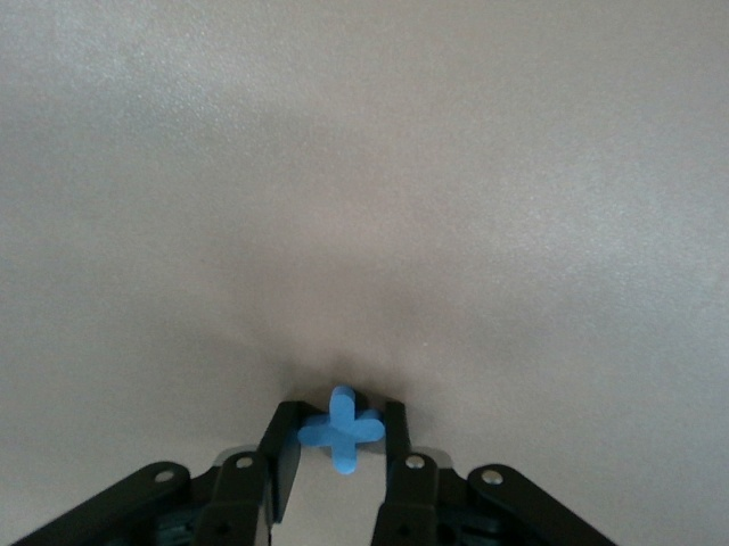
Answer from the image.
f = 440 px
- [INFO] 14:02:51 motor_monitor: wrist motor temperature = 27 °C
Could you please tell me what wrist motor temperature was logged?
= The logged wrist motor temperature was 27 °C.
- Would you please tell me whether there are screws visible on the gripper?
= Yes, there are.
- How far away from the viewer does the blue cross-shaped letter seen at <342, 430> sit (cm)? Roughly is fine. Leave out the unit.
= 15
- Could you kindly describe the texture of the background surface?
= Fine-grained with a slight sheen
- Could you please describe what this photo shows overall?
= A black two-fingered gripper reaches in from the bottom of the photo, with a small blue plus-shaped piece between its fingertips. Behind it is a plain, greyish-beige surface with soft shadows and faint shiny patches. Nothing else is on the surface.
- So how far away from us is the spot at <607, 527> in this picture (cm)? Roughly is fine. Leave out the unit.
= 16
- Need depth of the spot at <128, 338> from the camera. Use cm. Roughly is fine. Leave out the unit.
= 15
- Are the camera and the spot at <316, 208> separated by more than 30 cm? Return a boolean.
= false
